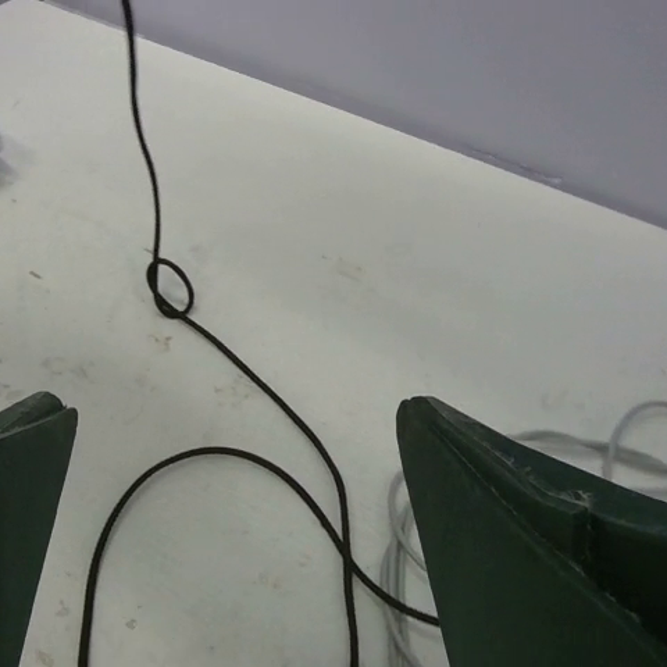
How far away along the pointing direction is the small knot at pixel x=170, y=311 from the gripper fingertips? About 21.7 centimetres.
